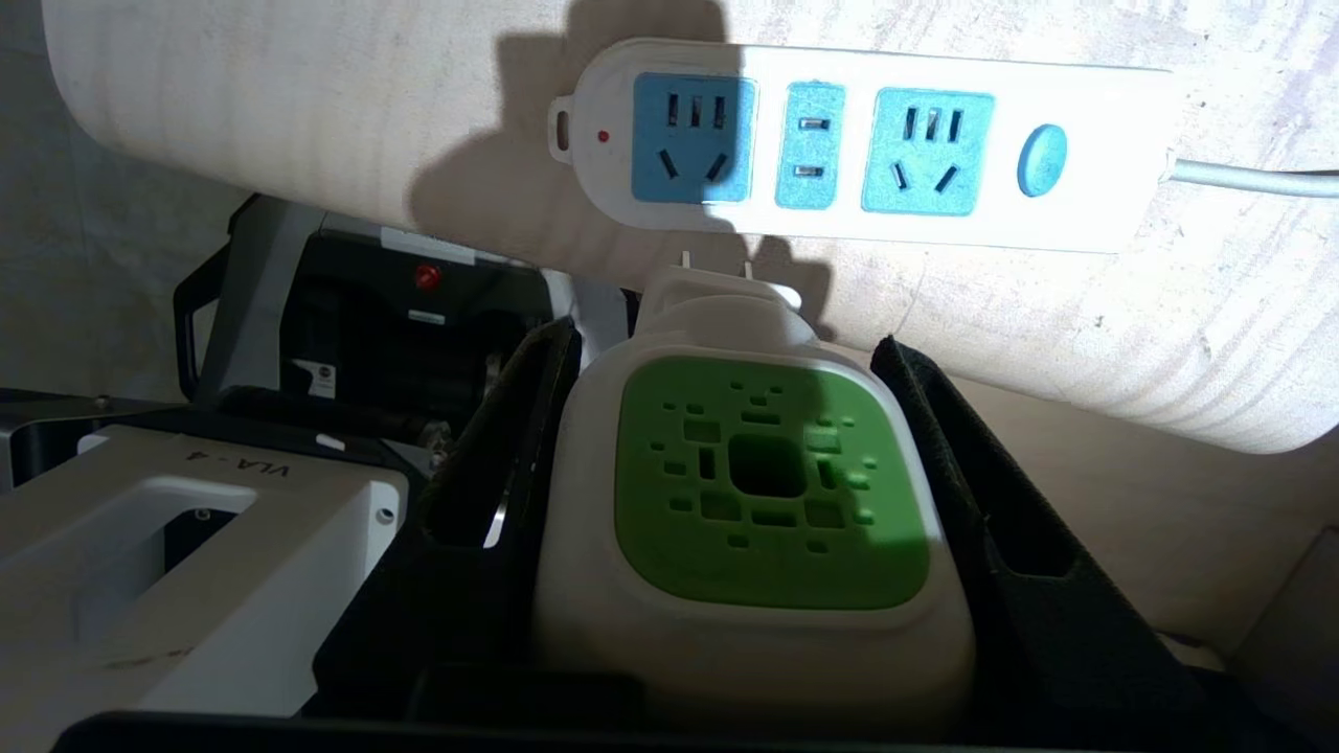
width across the power strip: 5 centimetres.
the power strip tip-to-tip length: 18 centimetres.
the power strip depth (from camera): 18 centimetres.
